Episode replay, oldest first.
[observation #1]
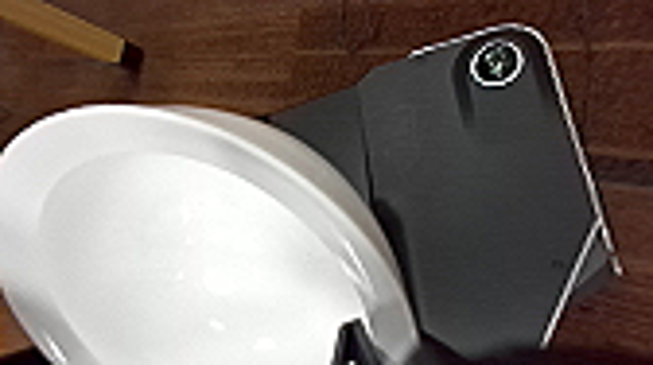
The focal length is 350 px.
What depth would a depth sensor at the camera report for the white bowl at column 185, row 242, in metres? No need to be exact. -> 0.16 m
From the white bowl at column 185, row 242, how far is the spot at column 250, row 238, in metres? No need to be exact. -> 0.03 m
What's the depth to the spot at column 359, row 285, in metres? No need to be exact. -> 0.13 m
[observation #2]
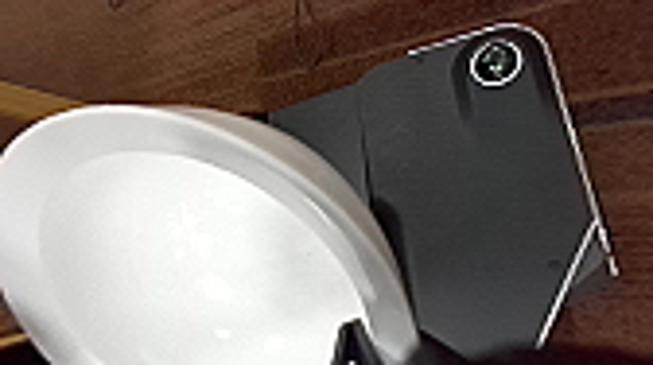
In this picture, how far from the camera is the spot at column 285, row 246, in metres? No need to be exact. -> 0.14 m
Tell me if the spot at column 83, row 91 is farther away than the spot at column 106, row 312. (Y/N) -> Y
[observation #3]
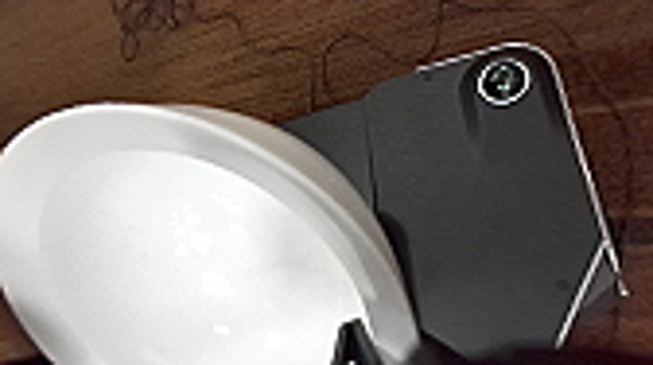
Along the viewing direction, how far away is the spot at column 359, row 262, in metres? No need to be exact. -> 0.12 m
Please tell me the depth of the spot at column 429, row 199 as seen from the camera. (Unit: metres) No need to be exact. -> 0.43 m
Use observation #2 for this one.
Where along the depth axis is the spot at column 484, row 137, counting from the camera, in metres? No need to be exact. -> 0.41 m
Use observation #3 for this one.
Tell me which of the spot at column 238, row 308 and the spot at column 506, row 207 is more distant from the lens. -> the spot at column 506, row 207
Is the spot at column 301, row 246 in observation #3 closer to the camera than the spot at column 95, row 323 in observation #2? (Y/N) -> Y
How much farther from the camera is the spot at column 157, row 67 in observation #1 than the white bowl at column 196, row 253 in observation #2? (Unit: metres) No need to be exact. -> 0.81 m
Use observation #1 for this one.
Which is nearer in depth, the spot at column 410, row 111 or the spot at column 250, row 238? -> the spot at column 250, row 238
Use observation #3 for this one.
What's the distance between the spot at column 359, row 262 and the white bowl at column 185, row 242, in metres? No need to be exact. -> 0.09 m
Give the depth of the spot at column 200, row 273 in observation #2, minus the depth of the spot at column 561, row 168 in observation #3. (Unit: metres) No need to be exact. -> -0.21 m
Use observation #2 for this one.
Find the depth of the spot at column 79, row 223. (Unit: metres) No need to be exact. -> 0.15 m
